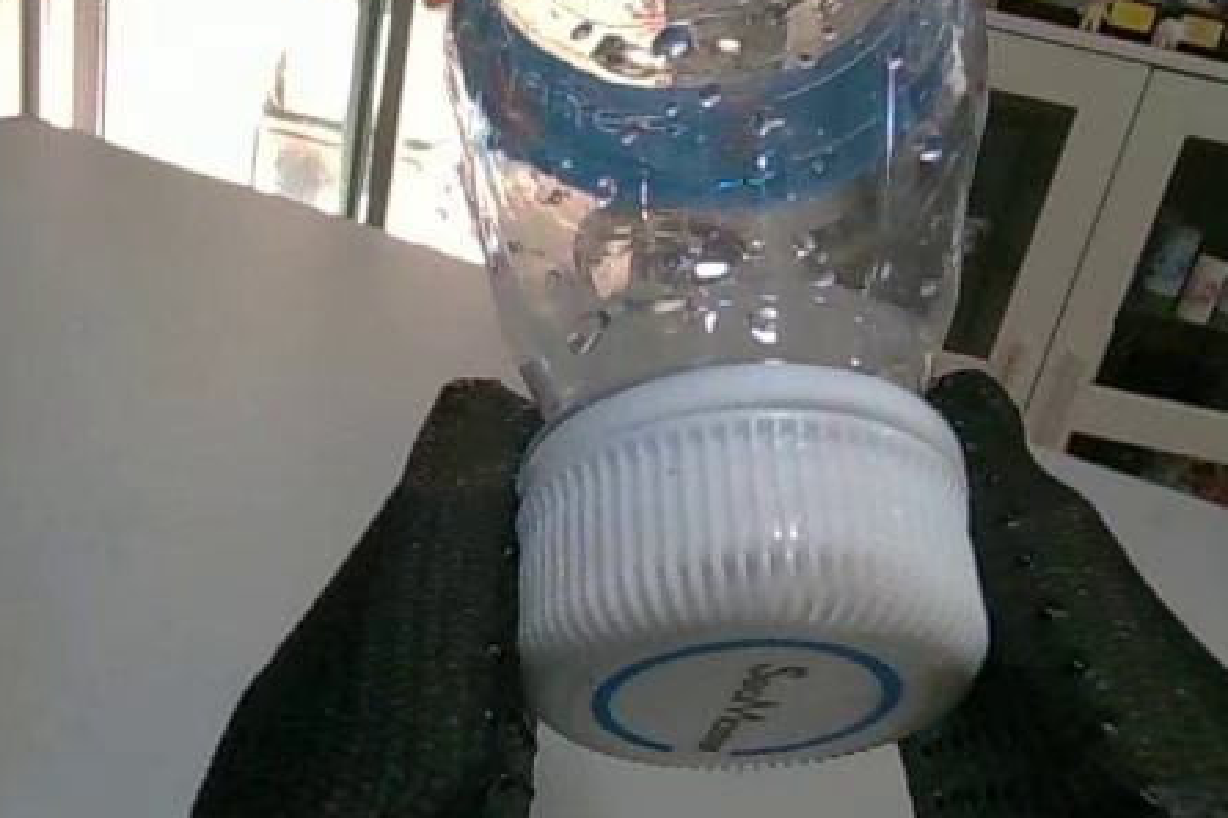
Tell me the width of the ribbed white plastic cap in the real world. Report lengths in mm. Format: JSON
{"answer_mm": 28}
Which is the more faraway one, the bottle at pixel [722, 72] or the ribbed white plastic cap? Format: JSON
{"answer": "bottle"}
